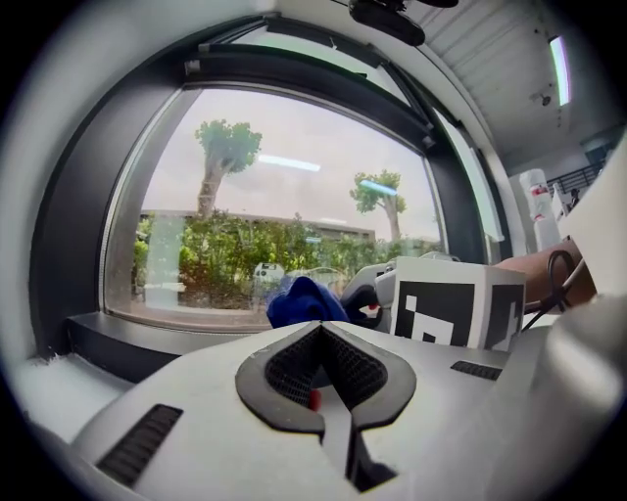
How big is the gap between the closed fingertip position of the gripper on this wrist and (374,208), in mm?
363

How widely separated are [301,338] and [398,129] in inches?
24.94

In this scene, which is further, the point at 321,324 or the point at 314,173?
the point at 314,173

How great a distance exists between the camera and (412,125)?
1.217 feet

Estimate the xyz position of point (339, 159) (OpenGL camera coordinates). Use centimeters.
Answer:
(6.1, 24.9, -37.6)

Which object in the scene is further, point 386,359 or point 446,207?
point 446,207

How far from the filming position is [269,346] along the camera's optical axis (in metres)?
0.069

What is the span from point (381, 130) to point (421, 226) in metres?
0.359

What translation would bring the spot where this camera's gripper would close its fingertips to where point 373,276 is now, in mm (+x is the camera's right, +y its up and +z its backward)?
(56, 21, -51)

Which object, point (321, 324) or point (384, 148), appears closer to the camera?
point (321, 324)

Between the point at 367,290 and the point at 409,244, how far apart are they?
34.5 centimetres

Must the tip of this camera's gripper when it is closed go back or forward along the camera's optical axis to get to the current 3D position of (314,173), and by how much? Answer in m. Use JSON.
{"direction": "forward", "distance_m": 0.242}

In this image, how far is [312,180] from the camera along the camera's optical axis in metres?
0.348

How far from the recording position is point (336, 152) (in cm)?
37.4

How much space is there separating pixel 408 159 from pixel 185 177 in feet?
2.297

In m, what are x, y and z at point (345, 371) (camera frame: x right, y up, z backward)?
(0.017, -0.077, -0.076)

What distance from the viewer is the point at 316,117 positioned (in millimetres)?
360

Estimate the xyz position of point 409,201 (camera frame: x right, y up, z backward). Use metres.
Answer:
(0.312, 0.158, -0.440)

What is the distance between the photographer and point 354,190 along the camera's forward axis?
0.381 metres

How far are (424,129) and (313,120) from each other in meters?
0.408

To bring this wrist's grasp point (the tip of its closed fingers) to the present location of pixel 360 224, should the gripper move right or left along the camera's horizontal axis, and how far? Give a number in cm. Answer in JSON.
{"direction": "right", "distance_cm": 10.4}

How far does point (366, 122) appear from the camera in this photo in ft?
1.268

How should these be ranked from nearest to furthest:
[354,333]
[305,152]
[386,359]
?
1. [386,359]
2. [354,333]
3. [305,152]

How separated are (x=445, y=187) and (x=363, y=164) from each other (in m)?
0.320

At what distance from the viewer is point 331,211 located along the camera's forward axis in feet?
1.174

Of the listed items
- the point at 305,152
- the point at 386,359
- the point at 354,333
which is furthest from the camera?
the point at 305,152

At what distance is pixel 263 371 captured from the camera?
4.9 cm
